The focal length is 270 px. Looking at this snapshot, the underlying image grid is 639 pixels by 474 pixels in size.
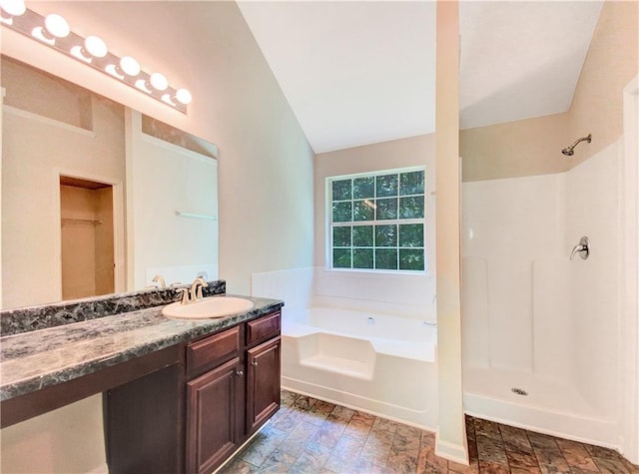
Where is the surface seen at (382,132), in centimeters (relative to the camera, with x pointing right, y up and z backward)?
(73, 121, -313)

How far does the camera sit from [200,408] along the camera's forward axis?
1.28 m

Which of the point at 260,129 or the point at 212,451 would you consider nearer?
the point at 212,451

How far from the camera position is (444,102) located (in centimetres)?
160

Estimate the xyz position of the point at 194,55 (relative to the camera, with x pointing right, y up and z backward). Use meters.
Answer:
(-0.91, 1.33, -1.99)

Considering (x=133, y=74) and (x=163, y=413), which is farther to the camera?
(x=133, y=74)

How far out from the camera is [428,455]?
160cm

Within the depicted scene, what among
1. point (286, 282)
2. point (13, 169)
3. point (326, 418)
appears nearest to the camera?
point (13, 169)

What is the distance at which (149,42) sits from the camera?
1.70 metres

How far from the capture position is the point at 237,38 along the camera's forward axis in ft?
7.70

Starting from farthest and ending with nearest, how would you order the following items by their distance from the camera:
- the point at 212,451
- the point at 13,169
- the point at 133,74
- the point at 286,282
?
1. the point at 286,282
2. the point at 133,74
3. the point at 212,451
4. the point at 13,169

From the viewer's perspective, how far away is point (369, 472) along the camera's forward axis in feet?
4.86

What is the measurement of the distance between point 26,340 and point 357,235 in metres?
3.00

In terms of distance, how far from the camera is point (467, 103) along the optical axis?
2350 millimetres

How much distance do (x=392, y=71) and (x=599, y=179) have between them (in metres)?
1.77

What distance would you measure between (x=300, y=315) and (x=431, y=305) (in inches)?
58.5

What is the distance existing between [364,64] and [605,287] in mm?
2488

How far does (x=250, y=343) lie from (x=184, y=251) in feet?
2.60

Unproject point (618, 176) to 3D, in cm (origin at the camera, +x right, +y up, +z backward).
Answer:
(173, 35, -158)

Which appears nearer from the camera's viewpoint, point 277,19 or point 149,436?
point 149,436

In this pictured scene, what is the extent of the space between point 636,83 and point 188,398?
106 inches

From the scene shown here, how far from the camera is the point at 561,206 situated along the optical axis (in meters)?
2.24

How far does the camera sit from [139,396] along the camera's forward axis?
1288 millimetres
